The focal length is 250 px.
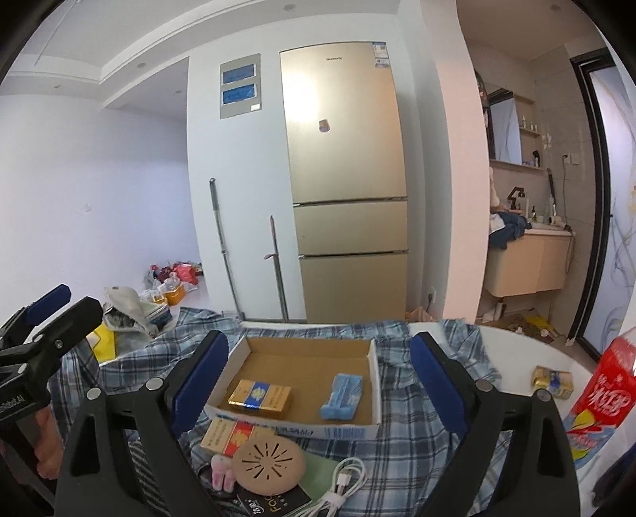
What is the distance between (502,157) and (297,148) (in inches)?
61.57

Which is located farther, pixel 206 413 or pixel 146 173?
pixel 146 173

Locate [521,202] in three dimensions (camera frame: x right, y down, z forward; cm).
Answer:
(146.3, -45.0, 124.6)

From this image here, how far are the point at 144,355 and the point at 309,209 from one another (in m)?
0.90

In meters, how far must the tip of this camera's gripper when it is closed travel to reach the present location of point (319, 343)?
0.31

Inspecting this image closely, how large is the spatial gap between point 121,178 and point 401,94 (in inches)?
119.03

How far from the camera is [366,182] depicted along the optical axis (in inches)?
40.23

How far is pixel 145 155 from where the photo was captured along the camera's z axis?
2402 millimetres

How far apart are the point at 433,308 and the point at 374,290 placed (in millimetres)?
547

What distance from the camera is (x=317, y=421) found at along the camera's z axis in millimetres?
288

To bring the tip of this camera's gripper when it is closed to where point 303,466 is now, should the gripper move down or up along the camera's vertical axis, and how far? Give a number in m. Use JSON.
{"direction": "down", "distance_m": 0.173}

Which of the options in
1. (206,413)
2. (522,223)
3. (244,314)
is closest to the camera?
(206,413)

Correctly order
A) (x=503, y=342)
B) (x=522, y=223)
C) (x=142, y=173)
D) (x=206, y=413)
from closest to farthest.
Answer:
(x=206, y=413), (x=503, y=342), (x=522, y=223), (x=142, y=173)

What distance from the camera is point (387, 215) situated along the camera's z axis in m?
1.06

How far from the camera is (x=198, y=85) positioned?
137.3 centimetres

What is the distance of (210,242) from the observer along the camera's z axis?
1.77 meters

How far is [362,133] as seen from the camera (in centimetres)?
95.4

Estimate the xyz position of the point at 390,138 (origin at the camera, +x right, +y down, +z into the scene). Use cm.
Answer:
(32.7, -56.1, 94.6)

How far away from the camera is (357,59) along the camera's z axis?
82.7cm

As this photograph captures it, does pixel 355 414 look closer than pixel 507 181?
Yes

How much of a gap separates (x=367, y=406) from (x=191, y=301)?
2604 mm

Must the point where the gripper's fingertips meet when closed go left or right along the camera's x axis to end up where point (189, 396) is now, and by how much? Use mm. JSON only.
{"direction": "left", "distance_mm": 46}

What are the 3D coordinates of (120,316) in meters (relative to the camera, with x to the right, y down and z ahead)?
(-0.496, 0.128, 0.460)

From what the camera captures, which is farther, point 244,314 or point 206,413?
point 244,314

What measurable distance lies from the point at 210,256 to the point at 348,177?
1293 mm

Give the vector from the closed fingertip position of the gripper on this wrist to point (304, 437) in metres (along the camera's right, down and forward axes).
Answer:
(-0.017, 0.184, 0.129)

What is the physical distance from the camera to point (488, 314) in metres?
1.59
